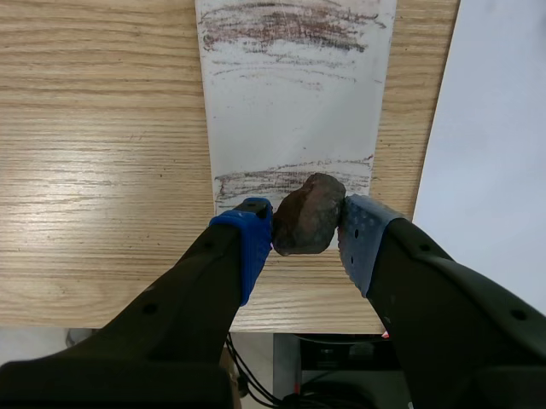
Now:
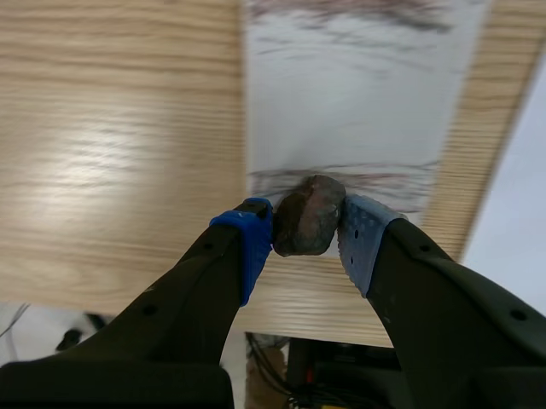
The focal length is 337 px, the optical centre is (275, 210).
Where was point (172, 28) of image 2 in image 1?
[139, 57]
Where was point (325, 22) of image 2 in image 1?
[266, 47]
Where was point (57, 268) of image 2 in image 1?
[38, 286]
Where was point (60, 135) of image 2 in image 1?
[39, 156]
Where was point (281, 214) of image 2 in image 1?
moved
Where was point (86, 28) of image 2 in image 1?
[62, 60]
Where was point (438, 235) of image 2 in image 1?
hidden
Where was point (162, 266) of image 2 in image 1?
[140, 274]
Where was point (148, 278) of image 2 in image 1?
[127, 287]
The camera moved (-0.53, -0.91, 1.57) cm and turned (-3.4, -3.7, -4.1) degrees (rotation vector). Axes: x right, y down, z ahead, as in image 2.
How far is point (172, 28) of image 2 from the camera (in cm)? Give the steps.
In image 1: (139, 57)
Lens distortion: small
Without the rotation = (139, 57) rotated by (3.4, 3.7, 4.1) degrees = (172, 27)
Shift in y = 27 - 28 = -1 px, too small to triangulate
Depth ~ 10.1 cm
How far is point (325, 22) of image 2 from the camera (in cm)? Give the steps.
In image 1: (266, 47)
Lens distortion: small
Without the rotation = (266, 47) rotated by (3.4, 3.7, 4.1) degrees = (301, 22)
Shift in x = 301 - 325 = -24 px
Pixels from centre = 301 - 275 = 26 px
Depth = (focal length * move right - pixels from centre * move ahead) / shift = (337 * (-0.53) - 26 * 1.57) / (-24) = (-178.61 - 40.82) / (-24) = -219.43 / (-24) = 9.1 cm
